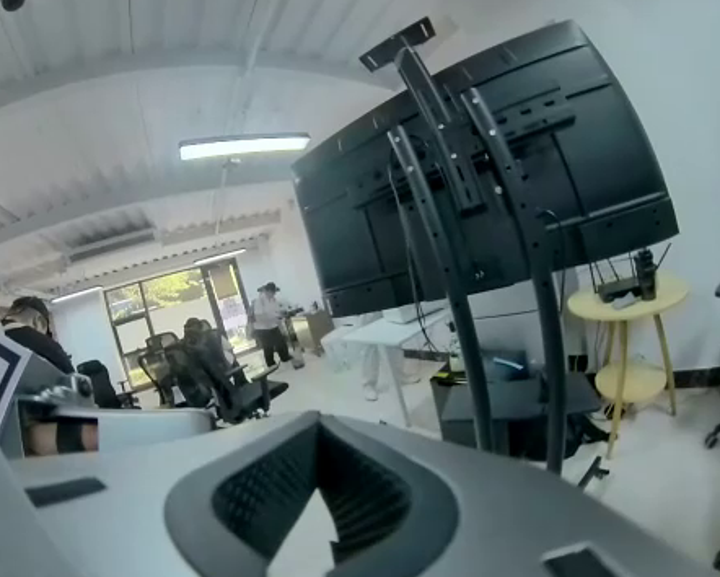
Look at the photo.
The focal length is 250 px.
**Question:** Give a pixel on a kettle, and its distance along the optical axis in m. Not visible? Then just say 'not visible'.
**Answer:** not visible

